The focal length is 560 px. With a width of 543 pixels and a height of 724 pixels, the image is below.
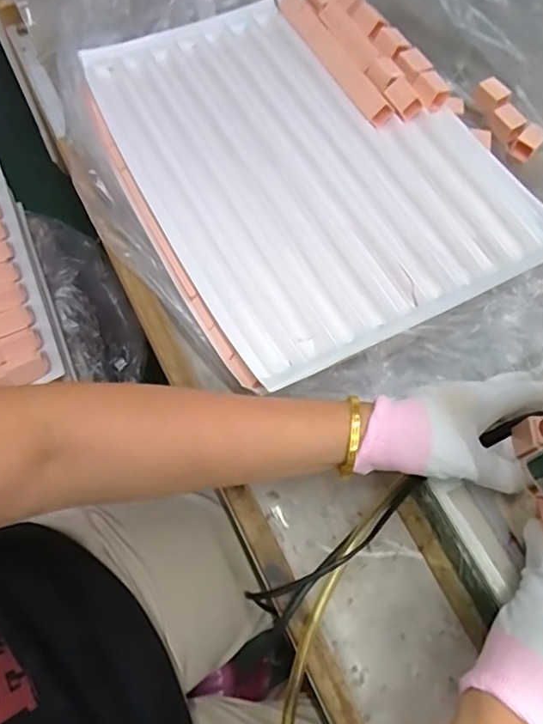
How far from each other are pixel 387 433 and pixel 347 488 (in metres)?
0.09

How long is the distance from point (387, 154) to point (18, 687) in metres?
0.49

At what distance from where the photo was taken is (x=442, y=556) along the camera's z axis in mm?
430

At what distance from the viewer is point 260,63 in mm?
563

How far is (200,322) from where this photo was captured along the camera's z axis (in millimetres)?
456

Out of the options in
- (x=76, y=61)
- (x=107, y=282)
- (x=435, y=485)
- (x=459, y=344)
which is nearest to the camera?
(x=435, y=485)

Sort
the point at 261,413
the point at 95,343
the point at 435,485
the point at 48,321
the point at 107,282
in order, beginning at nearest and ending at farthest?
the point at 261,413
the point at 435,485
the point at 48,321
the point at 95,343
the point at 107,282

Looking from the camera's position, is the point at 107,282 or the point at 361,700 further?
the point at 107,282

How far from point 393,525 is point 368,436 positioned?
10.5 cm

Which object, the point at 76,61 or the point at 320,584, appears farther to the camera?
the point at 76,61

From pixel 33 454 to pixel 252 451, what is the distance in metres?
0.13

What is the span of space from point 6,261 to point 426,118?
46.8cm

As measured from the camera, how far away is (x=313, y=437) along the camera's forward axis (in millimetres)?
367

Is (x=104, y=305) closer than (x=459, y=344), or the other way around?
(x=459, y=344)

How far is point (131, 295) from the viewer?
0.49m

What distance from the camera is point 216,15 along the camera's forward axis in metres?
0.58

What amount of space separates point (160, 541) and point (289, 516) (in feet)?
0.47

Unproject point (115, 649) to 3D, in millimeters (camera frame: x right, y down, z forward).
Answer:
(-97, 180, 349)

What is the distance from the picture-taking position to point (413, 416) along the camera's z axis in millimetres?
368

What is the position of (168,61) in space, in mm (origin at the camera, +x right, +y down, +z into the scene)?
(-103, -301, 552)

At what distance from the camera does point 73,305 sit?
72.9 centimetres

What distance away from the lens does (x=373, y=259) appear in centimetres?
47.5

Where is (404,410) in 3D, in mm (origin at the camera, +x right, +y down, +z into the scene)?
(88, 33, 373)
